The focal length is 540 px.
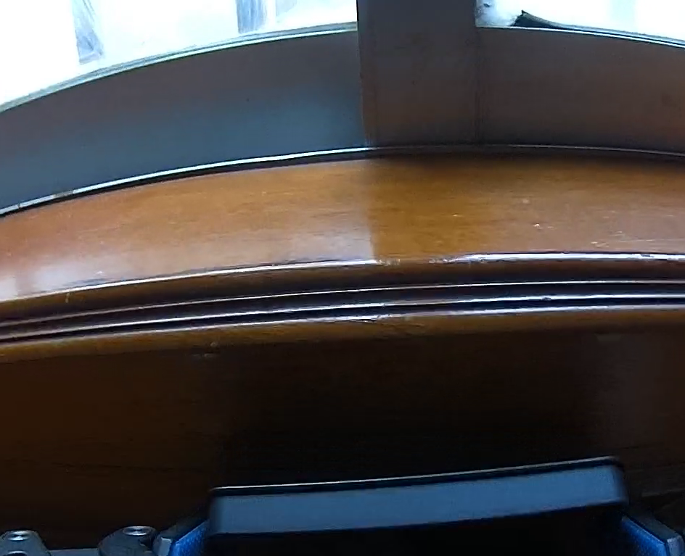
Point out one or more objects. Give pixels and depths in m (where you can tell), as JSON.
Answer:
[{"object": "wooden window sill", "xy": [412, 220]}, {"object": "flat black box", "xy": [416, 499], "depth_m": 0.101}]

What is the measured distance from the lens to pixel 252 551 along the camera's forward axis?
0.10 meters

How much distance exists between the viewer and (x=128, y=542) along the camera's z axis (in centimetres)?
8.8

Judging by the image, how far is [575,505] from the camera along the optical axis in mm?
94

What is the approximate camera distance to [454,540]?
98 mm
